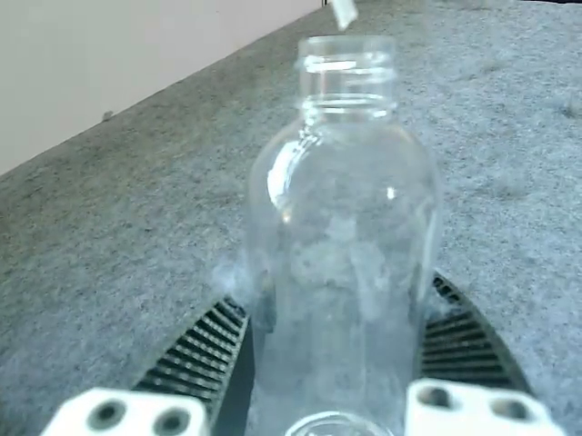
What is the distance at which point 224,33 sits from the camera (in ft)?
1.734

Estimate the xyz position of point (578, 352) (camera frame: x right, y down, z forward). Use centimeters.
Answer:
(13.8, 6.5, 19.7)

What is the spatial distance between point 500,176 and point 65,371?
0.308 m

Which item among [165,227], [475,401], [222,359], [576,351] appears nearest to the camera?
[475,401]

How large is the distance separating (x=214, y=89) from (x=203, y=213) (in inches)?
8.46

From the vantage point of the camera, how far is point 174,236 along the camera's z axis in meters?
0.302

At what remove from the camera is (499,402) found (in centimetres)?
7.4

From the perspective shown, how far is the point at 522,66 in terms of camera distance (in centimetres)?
40.6

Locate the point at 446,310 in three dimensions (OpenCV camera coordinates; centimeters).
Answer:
(3.9, 2.3, 10.3)

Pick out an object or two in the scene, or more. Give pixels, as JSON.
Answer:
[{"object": "clear round bottle", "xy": [346, 255]}]

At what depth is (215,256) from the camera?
11.06 inches

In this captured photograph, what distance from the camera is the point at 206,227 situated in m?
0.304

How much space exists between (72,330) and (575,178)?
13.59 inches

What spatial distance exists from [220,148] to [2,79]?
0.210 metres

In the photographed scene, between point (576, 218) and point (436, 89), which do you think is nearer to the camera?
point (576, 218)

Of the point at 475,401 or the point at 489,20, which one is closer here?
the point at 475,401

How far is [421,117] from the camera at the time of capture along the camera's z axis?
367 millimetres

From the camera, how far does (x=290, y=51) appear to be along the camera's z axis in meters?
0.524
